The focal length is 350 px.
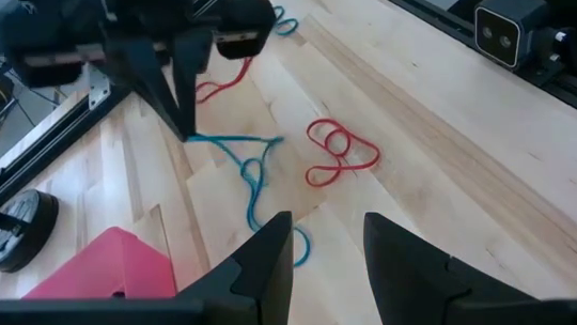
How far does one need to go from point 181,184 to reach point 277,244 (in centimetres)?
36.3

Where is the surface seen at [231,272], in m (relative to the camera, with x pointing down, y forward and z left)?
(0.021, 0.068, 0.011)

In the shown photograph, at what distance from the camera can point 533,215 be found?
0.22 meters

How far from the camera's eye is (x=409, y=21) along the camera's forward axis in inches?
14.23

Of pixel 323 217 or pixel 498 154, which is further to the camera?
pixel 323 217

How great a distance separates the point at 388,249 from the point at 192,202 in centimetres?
34.0

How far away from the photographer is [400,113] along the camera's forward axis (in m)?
0.31

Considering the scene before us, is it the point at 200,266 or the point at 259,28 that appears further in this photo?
the point at 200,266

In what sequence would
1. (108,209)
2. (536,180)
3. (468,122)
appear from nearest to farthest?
(536,180) → (468,122) → (108,209)

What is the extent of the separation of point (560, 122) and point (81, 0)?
342 millimetres

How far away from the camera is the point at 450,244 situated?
0.24 meters

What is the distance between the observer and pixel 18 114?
3.19 m

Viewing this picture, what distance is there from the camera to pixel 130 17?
242mm

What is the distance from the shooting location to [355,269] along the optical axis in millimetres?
265

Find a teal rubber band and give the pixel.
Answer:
(253,164)

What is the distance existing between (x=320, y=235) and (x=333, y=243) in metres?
0.01

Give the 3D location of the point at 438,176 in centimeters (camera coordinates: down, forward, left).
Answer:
(1.1, 26.6, -11.7)

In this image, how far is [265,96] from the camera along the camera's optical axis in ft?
1.38
